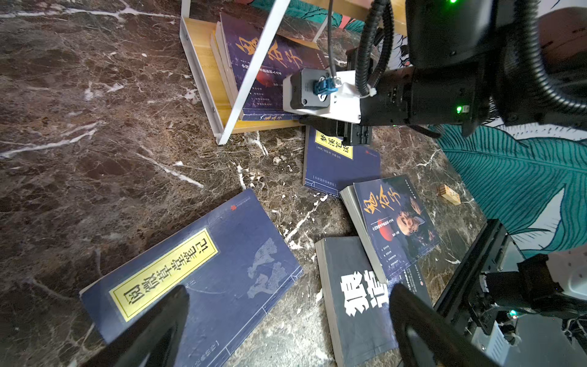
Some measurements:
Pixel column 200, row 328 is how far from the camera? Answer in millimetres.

about 203 millimetres

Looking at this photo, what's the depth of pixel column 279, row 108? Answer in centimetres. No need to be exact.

about 30 centimetres

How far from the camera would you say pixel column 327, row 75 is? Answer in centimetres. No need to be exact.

about 21 centimetres

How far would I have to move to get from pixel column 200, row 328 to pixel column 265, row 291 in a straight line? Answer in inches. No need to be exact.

about 3 inches

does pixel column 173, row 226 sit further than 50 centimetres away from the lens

no

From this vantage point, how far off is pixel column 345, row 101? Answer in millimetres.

about 232 millimetres

